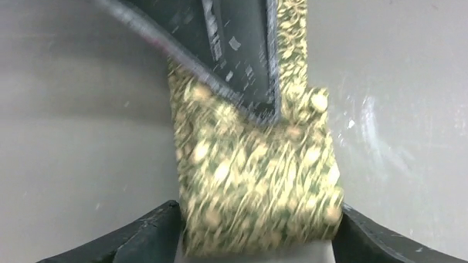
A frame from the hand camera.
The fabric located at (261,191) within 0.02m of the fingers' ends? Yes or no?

no

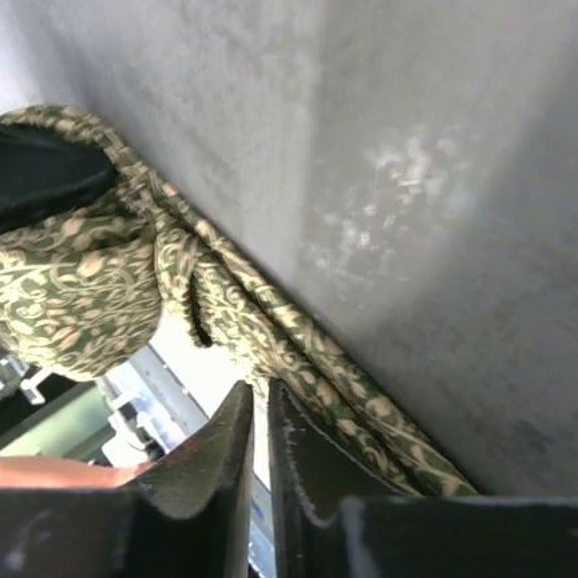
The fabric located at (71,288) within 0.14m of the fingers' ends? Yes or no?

yes

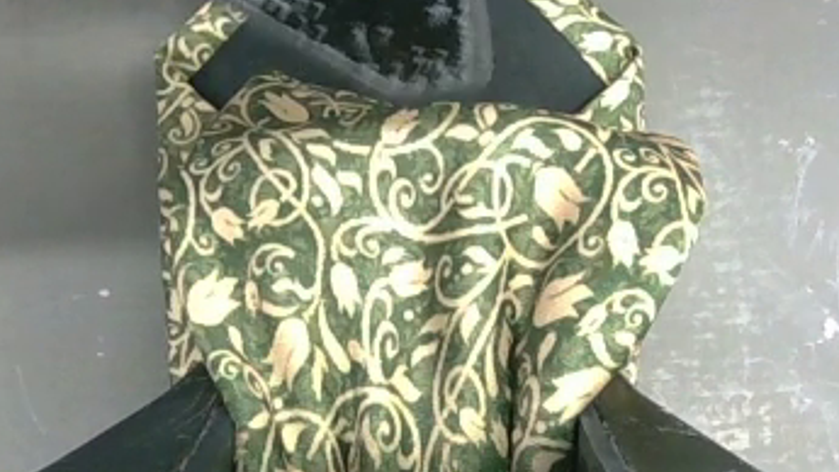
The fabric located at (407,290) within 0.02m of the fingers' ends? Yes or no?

no

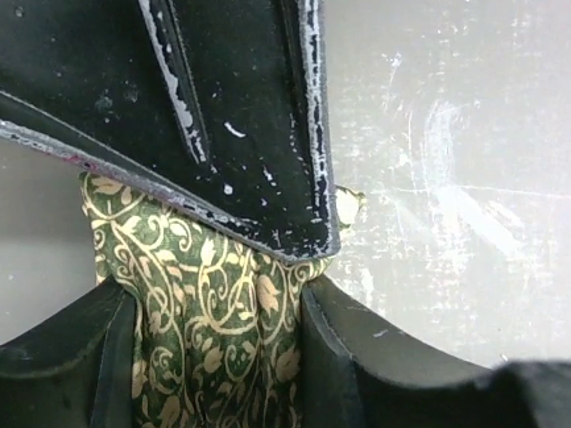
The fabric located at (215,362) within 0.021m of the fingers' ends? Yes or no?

no

